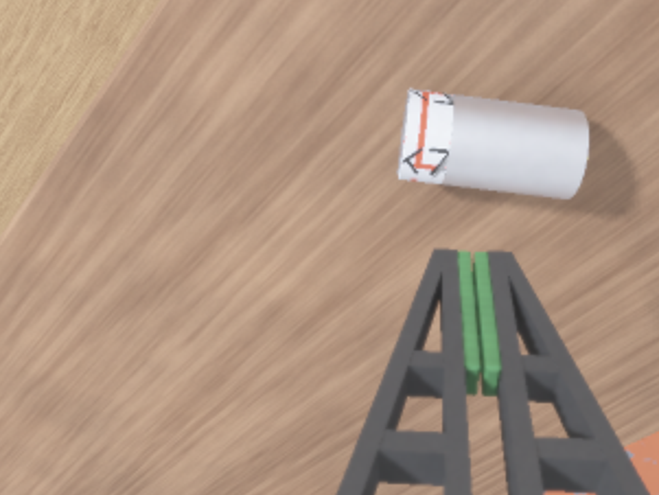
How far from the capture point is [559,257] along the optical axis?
20.5 centimetres

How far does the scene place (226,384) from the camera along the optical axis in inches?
10.57

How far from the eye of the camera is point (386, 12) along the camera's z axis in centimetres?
16.1

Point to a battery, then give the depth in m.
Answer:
(493, 145), 0.155 m

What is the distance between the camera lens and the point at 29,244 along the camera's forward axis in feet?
0.761

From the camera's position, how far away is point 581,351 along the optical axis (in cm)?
23.2

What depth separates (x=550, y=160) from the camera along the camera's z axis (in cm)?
15.5

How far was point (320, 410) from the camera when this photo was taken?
10.73 inches
